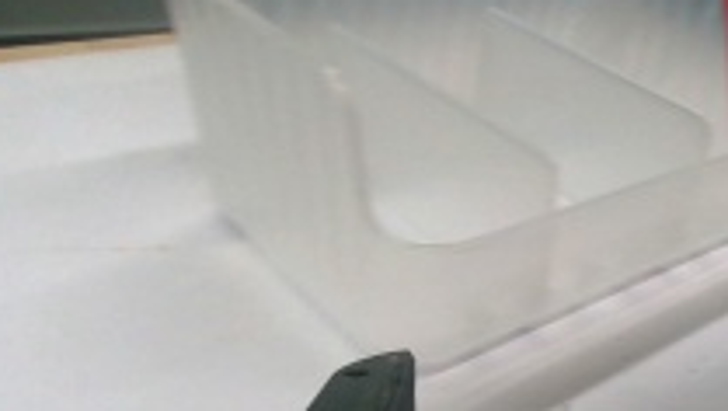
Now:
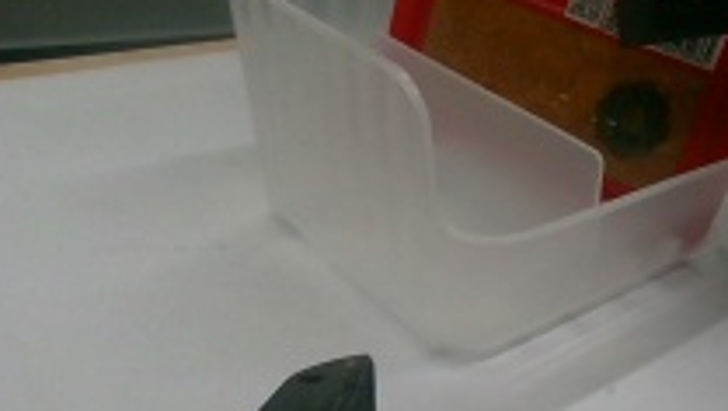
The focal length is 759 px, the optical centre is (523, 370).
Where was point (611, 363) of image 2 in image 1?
[569, 379]
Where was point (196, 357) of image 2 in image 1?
[125, 367]
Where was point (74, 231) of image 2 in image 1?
[10, 230]
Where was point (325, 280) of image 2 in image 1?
[272, 286]
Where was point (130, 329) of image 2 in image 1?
[57, 336]
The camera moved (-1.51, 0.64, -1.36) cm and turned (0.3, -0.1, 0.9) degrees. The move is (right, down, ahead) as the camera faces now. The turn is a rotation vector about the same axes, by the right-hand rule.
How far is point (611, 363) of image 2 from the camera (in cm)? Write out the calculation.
Match in image 1: (569, 379)
Lens distortion: small
Without the rotation = (569, 379) rotated by (-0.3, 0.1, -0.9) degrees = (571, 382)
Shift in x = 571 - 611 = -40 px
Pixels from centre = 571 - 523 = 48 px
Depth = (focal length × move right - pixels from centre × move ahead) / shift = (759 × (-1.51) - 48 × (-1.36)) / (-40) = (-1146.09 - (-65.28)) / (-40) = -1080.81 / (-40) = 27.0 cm
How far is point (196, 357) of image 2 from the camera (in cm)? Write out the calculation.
Match in image 1: (125, 367)
Lens distortion: small
Without the rotation = (125, 367) rotated by (-0.3, 0.1, -0.9) degrees = (127, 377)
Shift in x = 127 - 196 = -69 px
Pixels from centre = 127 - 523 = -396 px
Depth = (focal length × move right - pixels from centre × move ahead) / shift = (759 × (-1.51) - (-396) × (-1.36)) / (-69) = (-1146.09 - 538.56) / (-69) = -1684.65 / (-69) = 24.4 cm
